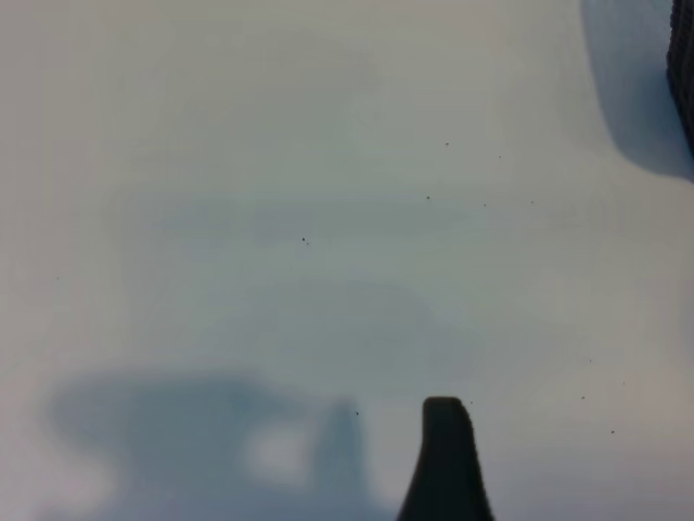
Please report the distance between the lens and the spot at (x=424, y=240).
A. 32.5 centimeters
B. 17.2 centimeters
A
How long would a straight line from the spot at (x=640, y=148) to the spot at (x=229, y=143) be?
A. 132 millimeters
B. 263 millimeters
B
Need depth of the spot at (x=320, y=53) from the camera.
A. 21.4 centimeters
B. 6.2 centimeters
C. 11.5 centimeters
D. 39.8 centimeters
D
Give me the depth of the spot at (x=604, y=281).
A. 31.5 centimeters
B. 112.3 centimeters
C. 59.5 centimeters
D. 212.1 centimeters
A
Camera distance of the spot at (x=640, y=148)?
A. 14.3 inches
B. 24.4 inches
A
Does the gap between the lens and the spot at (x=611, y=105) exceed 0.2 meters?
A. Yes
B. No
A
